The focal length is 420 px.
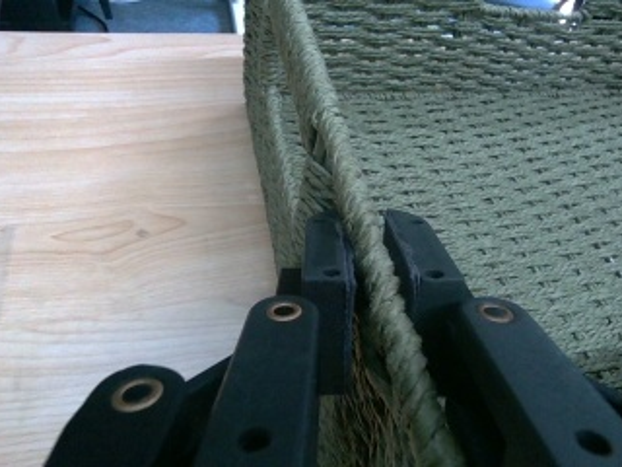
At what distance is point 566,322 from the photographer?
0.200 meters

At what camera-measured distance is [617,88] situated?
34.0 cm

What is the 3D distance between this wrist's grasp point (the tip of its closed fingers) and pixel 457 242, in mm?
128

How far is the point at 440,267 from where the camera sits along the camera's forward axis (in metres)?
0.080

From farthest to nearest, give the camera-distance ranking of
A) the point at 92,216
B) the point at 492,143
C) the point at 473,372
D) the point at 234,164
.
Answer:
the point at 492,143 > the point at 234,164 > the point at 92,216 > the point at 473,372

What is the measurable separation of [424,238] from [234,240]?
14.2 centimetres

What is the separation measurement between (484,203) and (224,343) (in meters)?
0.164

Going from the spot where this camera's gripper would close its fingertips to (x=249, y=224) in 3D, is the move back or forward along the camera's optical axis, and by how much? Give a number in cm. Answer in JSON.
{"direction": "forward", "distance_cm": 11.2}

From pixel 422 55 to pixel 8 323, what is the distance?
274 mm

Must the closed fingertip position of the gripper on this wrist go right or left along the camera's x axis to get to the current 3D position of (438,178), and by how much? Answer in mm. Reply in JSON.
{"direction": "right", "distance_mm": 63}

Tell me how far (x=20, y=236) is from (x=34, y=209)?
0.69 inches

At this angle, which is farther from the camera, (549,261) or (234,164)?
(234,164)

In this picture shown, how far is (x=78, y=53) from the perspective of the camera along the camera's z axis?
31.1 cm

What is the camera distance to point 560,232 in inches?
9.28

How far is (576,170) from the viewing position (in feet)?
0.889

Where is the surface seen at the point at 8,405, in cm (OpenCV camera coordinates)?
(-11.4, 6.5, 16.2)

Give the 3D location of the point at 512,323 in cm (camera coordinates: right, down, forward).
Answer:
(3.3, 1.5, 6.7)

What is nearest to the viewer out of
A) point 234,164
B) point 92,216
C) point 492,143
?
point 92,216

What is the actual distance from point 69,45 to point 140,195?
0.168 meters

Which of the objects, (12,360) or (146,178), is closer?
(12,360)

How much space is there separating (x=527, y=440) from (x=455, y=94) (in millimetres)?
296

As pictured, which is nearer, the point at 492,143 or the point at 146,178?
the point at 146,178

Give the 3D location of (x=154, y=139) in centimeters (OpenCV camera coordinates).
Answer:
(-9.5, -5.8, 26.0)

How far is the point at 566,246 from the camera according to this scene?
22.9 cm

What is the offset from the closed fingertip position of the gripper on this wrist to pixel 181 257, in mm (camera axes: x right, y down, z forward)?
(-76, 4, 95)

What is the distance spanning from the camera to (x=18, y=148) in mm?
246

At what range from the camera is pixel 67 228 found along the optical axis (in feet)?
0.702
